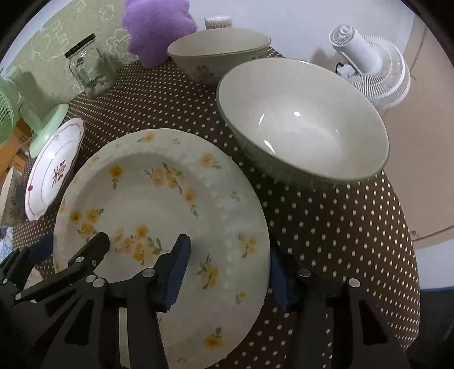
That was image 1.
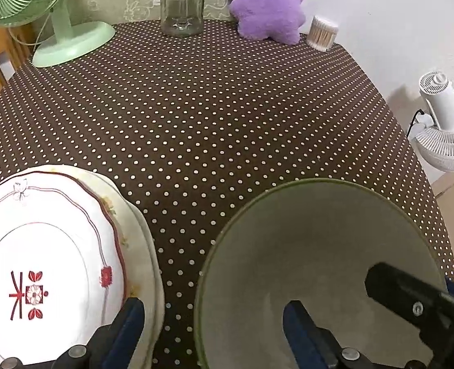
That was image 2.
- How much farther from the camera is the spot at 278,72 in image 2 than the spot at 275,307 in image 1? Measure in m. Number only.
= 0.240
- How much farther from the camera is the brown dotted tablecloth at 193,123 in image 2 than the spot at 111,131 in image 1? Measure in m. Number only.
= 0.063
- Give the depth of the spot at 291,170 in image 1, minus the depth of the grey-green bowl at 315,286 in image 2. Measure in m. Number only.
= -0.055
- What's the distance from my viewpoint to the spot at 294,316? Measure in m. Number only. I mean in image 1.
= 0.105
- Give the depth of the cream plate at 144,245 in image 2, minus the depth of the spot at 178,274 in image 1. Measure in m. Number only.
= 0.055
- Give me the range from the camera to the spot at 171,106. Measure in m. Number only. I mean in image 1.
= 0.199
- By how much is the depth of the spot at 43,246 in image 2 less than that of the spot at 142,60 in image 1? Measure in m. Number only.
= 0.101
